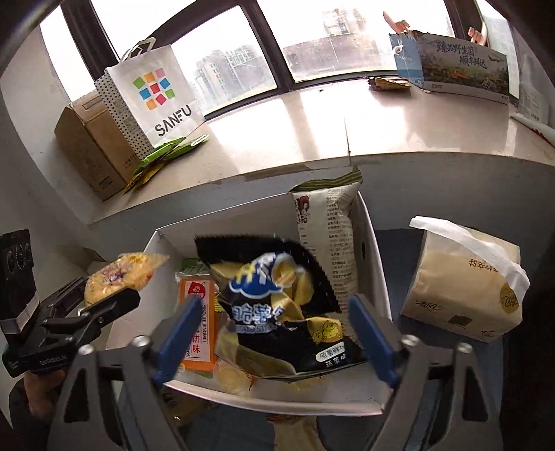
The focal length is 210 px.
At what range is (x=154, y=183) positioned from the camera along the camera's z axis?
436 millimetres

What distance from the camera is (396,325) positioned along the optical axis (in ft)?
0.659

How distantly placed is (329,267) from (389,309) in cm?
7.0

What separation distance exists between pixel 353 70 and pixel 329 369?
80.7 centimetres

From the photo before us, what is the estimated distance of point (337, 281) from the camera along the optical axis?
0.172 metres

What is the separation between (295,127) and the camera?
335 millimetres

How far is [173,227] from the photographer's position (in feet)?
0.946

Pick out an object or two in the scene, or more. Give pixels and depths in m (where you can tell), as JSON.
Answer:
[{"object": "brown cardboard carton", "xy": [87, 149]}, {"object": "tissue pack", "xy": [461, 291]}, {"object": "white SANFU paper bag", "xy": [153, 101], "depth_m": 0.524}, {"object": "printed box", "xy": [458, 69]}, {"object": "blue tabletop", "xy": [392, 250], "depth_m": 0.268}]

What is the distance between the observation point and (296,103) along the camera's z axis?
451 mm

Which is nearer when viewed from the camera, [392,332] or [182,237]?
[392,332]

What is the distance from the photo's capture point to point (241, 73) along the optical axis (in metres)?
0.610

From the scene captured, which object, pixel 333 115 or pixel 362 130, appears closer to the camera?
pixel 362 130

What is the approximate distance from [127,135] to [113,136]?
0.168 ft

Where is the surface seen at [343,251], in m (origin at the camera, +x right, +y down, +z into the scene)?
(0.058, 0.010, 0.170)

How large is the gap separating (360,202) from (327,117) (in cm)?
23.3

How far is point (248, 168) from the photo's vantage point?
28.4 cm

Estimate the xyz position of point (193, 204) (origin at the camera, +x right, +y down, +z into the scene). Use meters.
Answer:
(-0.140, -0.061, 0.351)

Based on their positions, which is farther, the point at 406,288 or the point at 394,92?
the point at 394,92
